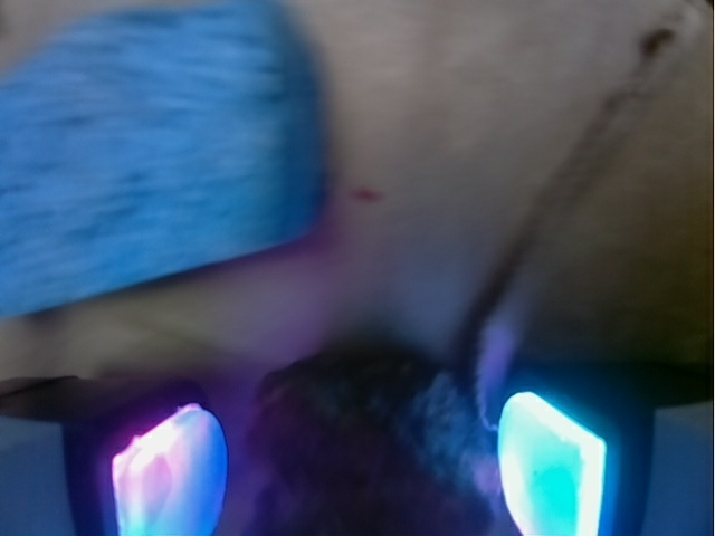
Compute the depth of point (255, 304) in camera coordinates. Measure in millimetres. -> 79 millimetres
How far away does point (231, 302) sit from the point where this was shot? Measure in millimetres. -> 79 millimetres
So how far away from us is point (572, 233) in this picture? Measure in millimetres. -> 67 millimetres
I want to know how far point (247, 319) is from the camera. Measure in millimetres. -> 79 millimetres
Quick one: depth of point (423, 298)? Measure in millimetres. -> 74 millimetres
please estimate depth for point (389, 286)
Measure in millimetres. -> 74 millimetres
